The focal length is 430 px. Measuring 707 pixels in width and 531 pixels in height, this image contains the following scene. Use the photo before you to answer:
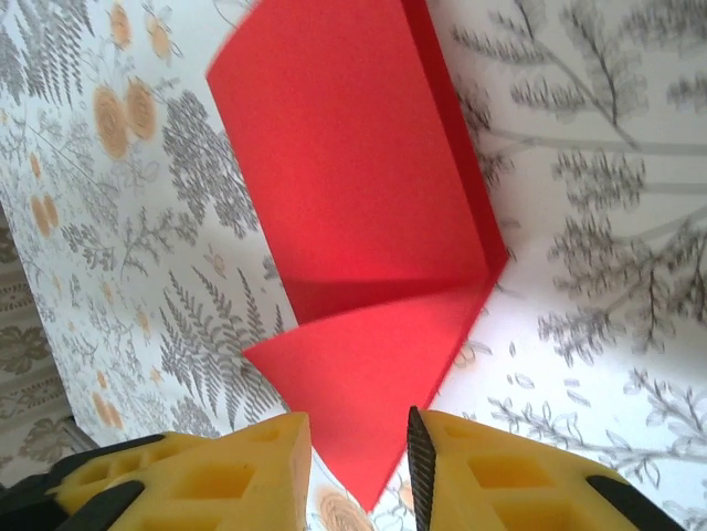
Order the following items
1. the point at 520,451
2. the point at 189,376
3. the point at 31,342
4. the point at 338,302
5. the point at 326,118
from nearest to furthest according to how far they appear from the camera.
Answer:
the point at 520,451
the point at 326,118
the point at 338,302
the point at 189,376
the point at 31,342

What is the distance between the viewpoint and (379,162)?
123mm

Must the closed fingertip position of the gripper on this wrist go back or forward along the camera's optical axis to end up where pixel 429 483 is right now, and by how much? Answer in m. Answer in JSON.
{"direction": "back", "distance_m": 0.020}

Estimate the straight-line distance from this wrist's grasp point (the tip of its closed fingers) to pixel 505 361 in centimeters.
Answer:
5.2

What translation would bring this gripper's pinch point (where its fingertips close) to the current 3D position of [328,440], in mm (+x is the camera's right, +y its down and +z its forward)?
(-12, 34, 76)

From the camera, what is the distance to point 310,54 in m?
0.126

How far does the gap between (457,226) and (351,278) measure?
0.045m

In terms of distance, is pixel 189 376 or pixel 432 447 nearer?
pixel 432 447

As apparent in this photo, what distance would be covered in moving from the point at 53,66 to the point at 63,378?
410 millimetres

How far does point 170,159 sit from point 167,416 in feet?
0.673

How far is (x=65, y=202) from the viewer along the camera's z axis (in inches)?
13.37

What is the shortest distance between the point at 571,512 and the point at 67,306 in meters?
0.483

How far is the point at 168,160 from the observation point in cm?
21.5

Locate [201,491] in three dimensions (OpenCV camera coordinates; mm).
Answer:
(-25, 36, 69)

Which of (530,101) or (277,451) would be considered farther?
(530,101)

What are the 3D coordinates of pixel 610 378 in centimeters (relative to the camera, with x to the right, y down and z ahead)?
(6.3, 2.8, 10.5)

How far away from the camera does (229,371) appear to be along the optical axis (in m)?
0.236

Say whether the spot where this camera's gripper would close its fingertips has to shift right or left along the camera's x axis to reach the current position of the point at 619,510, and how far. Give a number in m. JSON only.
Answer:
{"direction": "right", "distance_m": 0.032}

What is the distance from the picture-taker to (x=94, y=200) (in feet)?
0.974

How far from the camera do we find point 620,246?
0.096 meters

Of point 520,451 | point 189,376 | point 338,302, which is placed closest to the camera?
point 520,451

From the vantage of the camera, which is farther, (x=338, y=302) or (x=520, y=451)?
(x=338, y=302)

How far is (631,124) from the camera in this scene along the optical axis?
0.089 metres

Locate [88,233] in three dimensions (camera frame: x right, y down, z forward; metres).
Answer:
(-0.202, -0.023, 0.323)

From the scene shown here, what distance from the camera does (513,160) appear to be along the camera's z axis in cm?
10.6

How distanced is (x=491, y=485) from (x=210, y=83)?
0.533 feet

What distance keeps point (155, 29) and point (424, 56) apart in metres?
0.148
